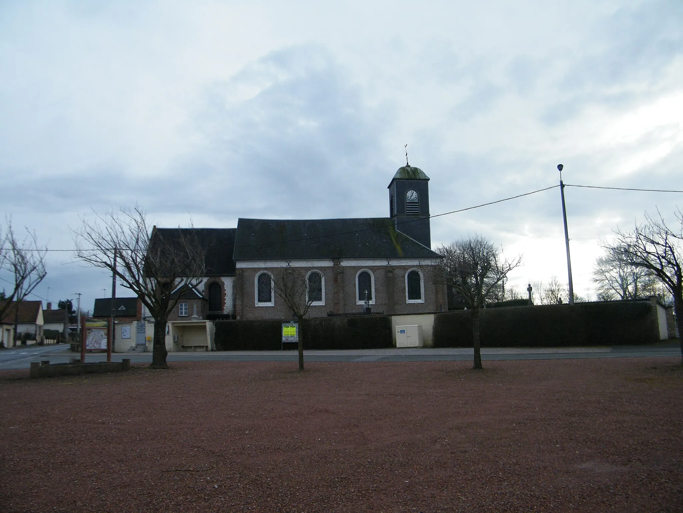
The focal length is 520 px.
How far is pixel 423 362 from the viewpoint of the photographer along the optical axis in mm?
17438

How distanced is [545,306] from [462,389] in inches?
649

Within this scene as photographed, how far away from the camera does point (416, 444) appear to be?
255 inches

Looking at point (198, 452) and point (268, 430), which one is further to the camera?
point (268, 430)

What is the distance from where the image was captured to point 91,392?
11875mm

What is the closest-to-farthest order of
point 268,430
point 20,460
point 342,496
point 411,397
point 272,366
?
point 342,496 < point 20,460 < point 268,430 < point 411,397 < point 272,366

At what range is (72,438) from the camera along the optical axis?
713 cm

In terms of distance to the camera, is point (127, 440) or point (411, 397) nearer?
point (127, 440)

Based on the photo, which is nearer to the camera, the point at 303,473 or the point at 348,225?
the point at 303,473

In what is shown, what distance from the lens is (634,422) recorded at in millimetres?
7203

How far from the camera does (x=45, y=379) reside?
48.9 feet

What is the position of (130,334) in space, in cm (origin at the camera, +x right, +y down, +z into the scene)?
(-1312, 484, 3256)

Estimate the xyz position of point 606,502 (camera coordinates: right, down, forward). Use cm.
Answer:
(228, 212, 451)

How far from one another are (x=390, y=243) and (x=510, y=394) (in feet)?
122

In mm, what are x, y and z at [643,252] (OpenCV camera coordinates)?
(7930, -109, 13750)

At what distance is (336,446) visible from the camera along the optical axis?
6.48 metres

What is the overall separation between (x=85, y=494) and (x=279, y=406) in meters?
4.68

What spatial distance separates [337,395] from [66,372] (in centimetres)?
975

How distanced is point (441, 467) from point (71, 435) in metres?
5.17

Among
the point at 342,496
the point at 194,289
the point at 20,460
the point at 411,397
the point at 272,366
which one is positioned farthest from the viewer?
the point at 194,289

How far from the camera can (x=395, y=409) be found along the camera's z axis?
873 cm

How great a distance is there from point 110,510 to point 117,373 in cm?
1287

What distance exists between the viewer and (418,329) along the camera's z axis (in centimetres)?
2919
